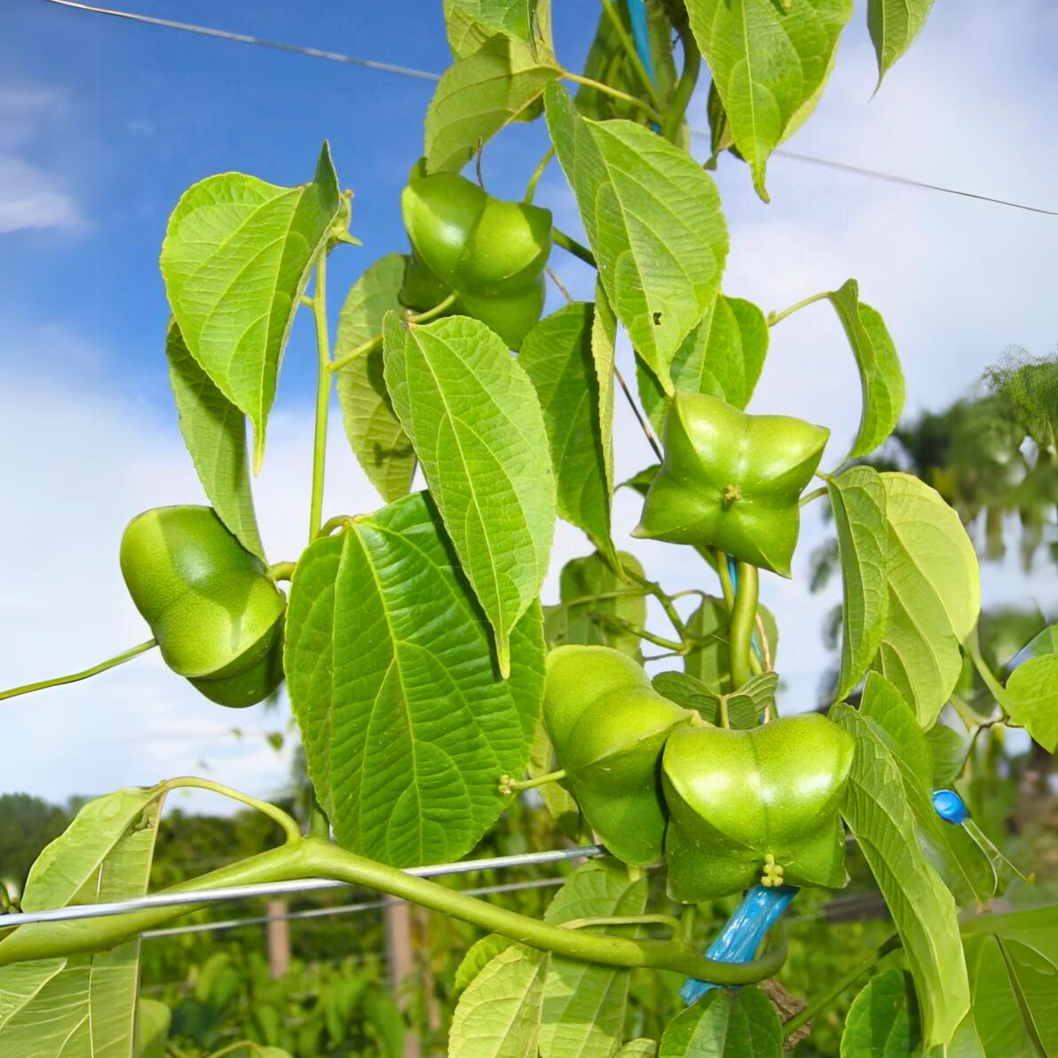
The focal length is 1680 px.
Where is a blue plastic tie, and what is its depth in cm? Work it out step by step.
Location: (742, 933)
Opposite edges: (683, 1001), (784, 886)
Span in the image = √((784 - 683)² + (1001 - 886)²) = 153 px
Actual span ≈ 3.7 cm
Depth = focal length · actual span / span in the image = 1680 · 3.7 / 153 = 40.6 cm
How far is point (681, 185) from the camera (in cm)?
41.0
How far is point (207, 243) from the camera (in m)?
0.37
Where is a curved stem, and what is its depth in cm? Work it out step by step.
Location: (319, 396)
Opposite edges: (311, 542), (324, 254)
Span in the image = √((324 - 311)² + (542 - 254)²) = 288 px
Actual span ≈ 6.6 cm
Depth = focal length · actual span / span in the image = 1680 · 6.6 / 288 = 38.5 cm
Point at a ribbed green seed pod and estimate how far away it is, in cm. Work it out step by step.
Location: (205, 603)
Opposite edges: (148, 512), (265, 696)
Span in the image = √((265 - 148)² + (696 - 512)²) = 218 px
Actual span ≈ 5.0 cm
Depth = focal length · actual span / span in the image = 1680 · 5.0 / 218 = 38.5 cm
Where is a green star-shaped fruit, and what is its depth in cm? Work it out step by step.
Location: (612, 745)
Opposite edges: (584, 648), (643, 865)
Span in the image = √((643 - 584)² + (865 - 648)²) = 225 px
Actual span ≈ 5.2 cm
Depth = focal length · actual span / span in the image = 1680 · 5.2 / 225 = 38.8 cm
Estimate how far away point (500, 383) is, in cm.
38.5
